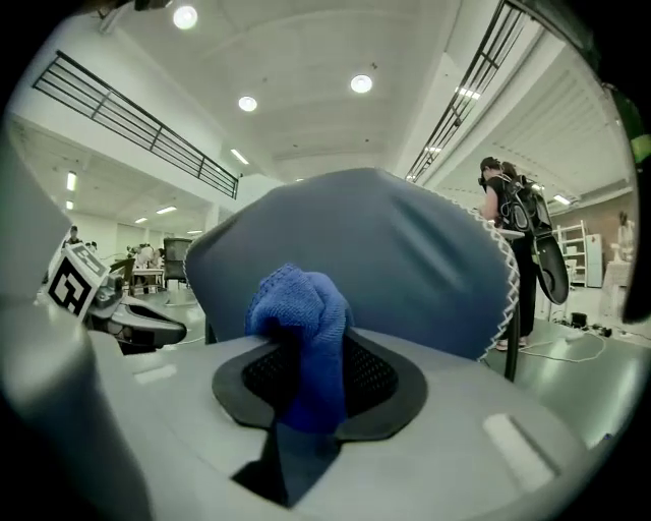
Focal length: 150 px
further back: pixel (369,206) or pixel (321,150)	pixel (321,150)
farther one between pixel (401,133) and pixel (306,168)	pixel (306,168)
d_depth(pixel (357,141), pixel (399,250)) (feet)	18
dist pixel (321,150) to pixel (369,206) (feet)	25
spatial distance pixel (357,141) to pixel (399,250) (feet)	25
